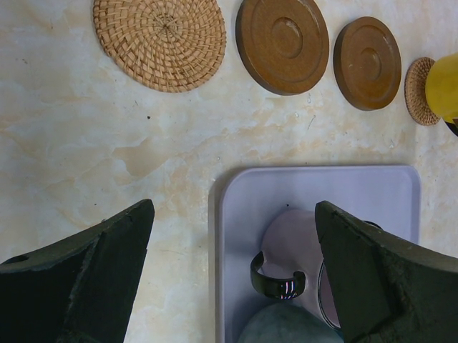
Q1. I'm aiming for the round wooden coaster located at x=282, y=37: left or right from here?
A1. right

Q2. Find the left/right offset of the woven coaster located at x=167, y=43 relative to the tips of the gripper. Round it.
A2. 5 centimetres left

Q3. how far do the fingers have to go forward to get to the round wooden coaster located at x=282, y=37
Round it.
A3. 20 centimetres

